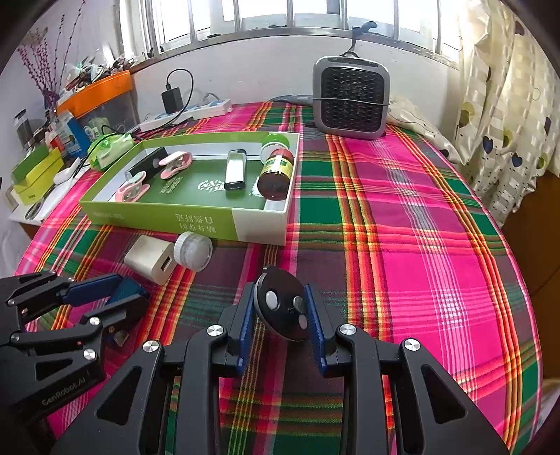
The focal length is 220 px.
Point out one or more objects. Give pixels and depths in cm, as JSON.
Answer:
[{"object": "black remote fob", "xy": [282, 308], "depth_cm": 10.9}]

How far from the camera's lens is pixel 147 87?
474mm

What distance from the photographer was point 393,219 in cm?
17.7

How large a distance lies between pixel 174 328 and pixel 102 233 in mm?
164

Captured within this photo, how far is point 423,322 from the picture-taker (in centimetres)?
11.2

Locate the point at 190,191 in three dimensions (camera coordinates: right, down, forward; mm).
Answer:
(-93, -46, 213)

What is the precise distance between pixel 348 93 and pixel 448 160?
31.4 cm

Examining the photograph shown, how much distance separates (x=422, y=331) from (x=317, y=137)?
28.7 centimetres

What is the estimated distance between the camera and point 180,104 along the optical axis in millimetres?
442

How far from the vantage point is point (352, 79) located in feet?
0.754

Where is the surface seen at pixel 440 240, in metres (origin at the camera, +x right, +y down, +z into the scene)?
(0.148, 0.005, 0.156)

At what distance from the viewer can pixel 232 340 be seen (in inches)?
2.88

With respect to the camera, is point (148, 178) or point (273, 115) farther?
point (273, 115)

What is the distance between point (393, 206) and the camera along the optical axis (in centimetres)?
18.9

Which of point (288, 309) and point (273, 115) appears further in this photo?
point (273, 115)

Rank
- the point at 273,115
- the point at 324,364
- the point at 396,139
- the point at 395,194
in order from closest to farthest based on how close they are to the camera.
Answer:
the point at 324,364 → the point at 395,194 → the point at 396,139 → the point at 273,115

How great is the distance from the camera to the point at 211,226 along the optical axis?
15.8 cm

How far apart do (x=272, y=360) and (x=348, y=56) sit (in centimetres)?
39.8
